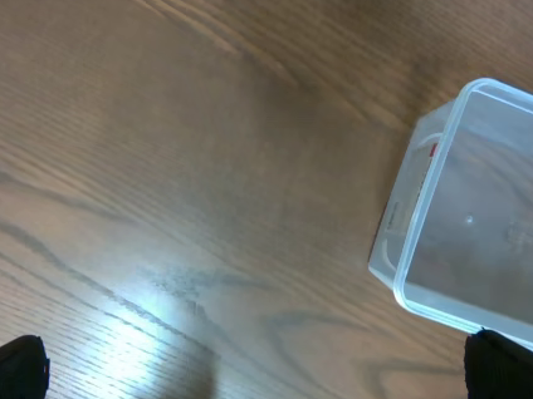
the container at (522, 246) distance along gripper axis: 286 mm
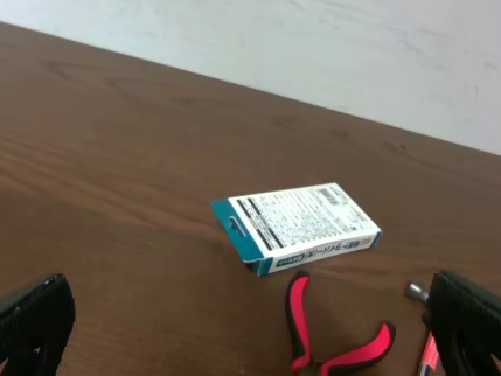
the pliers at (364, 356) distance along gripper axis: 110 mm
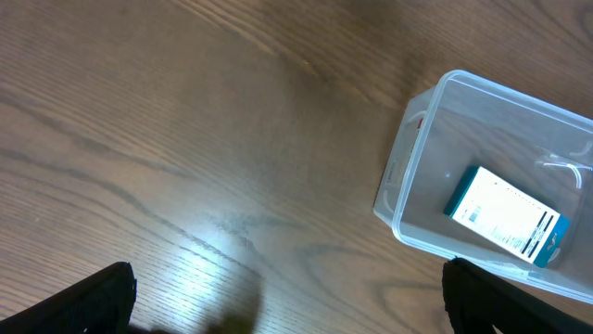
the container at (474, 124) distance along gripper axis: 322 mm
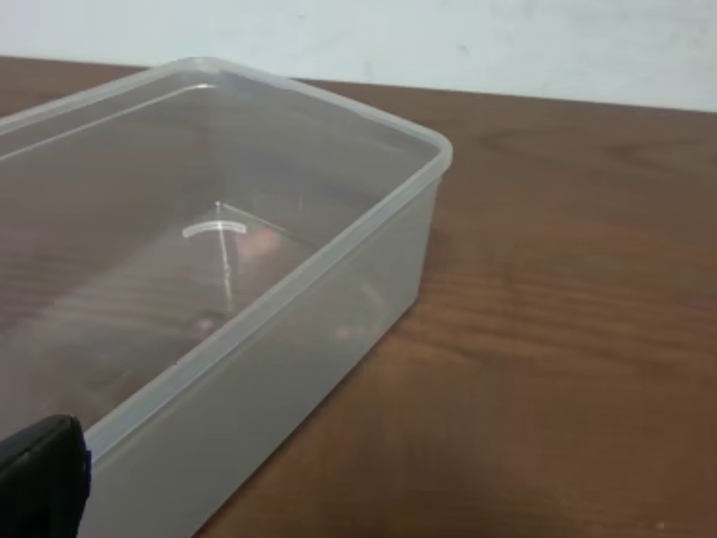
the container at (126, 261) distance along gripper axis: 242 mm
